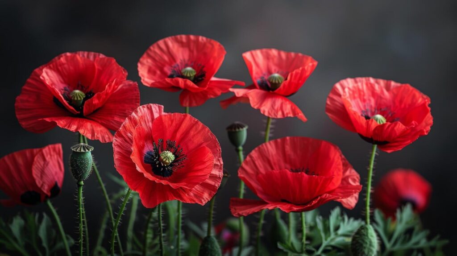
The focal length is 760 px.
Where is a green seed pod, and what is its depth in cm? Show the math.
Position in the image: (81, 161)
Edge pixels: (80, 180), (82, 143)
Apparent size = √((82 - 80)² + (180 - 143)²) = 37 px
True size ≈ 2.2 cm
Depth = focal length · true size / apparent size = 760 · 2.2 / 37 = 45.2 cm
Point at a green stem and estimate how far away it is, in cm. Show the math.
Position in the image: (105, 195)
Edge pixels: (80, 133), (122, 255)
Apparent size = √((122 - 80)² + (255 - 133)²) = 129 px
True size ≈ 8.7 cm
Depth = focal length · true size / apparent size = 760 · 8.7 / 129 = 51.3 cm
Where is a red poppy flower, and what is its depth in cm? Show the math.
Position in the image: (297, 177)
Edge pixels: (240, 178), (358, 173)
Apparent size = √((358 - 240)² + (178 - 173)²) = 118 px
True size ≈ 7.7 cm
Depth = focal length · true size / apparent size = 760 · 7.7 / 118 = 49.6 cm
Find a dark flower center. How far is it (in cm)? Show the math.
Position in the image: (165, 158)
Edge pixels: (144, 162), (185, 154)
Apparent size = √((185 - 144)² + (162 - 154)²) = 42 px
True size ≈ 2.6 cm
Depth = focal length · true size / apparent size = 760 · 2.6 / 42 = 47.0 cm
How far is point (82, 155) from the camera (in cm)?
44.8
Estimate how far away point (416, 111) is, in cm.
51.4
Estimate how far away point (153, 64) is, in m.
0.542
